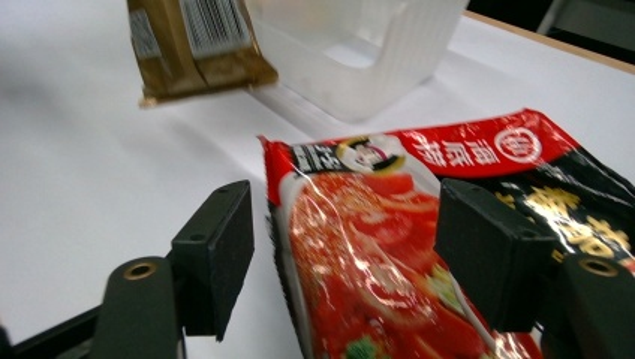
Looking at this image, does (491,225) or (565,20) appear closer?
(491,225)

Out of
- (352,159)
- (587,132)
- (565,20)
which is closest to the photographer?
(352,159)

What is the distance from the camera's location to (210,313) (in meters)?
0.07

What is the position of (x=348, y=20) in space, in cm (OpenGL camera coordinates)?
(3.3, 16.7, -33.9)

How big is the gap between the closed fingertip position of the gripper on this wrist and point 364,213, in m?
0.04

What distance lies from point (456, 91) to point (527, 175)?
12.8 centimetres

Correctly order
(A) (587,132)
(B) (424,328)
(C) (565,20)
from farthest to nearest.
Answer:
(C) (565,20), (A) (587,132), (B) (424,328)

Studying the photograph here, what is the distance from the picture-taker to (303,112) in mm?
271

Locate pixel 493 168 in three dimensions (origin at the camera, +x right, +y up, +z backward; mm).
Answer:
(110, 7, -202)

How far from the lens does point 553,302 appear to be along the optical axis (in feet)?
0.21

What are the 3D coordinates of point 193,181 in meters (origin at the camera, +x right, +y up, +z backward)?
(-0.082, -0.002, -0.218)

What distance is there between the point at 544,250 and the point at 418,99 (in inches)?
9.49

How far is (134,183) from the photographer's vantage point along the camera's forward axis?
8.48 inches

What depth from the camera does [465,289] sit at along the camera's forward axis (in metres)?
0.09

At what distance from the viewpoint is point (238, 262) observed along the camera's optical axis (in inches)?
3.26

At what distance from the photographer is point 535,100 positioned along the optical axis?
29.3 centimetres

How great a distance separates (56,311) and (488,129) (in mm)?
272

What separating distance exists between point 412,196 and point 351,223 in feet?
0.12

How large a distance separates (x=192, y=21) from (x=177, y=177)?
0.10 metres

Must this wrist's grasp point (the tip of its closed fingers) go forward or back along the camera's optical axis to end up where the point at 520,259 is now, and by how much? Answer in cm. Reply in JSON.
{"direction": "back", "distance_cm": 4.5}

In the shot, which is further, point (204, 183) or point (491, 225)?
point (204, 183)

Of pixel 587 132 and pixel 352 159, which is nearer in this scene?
pixel 352 159

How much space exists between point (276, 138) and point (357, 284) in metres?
0.15

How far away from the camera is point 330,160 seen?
18.0 cm

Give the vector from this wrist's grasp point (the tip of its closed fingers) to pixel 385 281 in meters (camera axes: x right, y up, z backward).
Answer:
(0.019, -0.035, -0.020)

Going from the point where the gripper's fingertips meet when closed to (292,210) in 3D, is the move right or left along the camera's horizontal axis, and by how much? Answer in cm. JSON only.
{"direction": "left", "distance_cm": 2.0}

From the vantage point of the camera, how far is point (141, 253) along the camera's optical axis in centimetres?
18.2
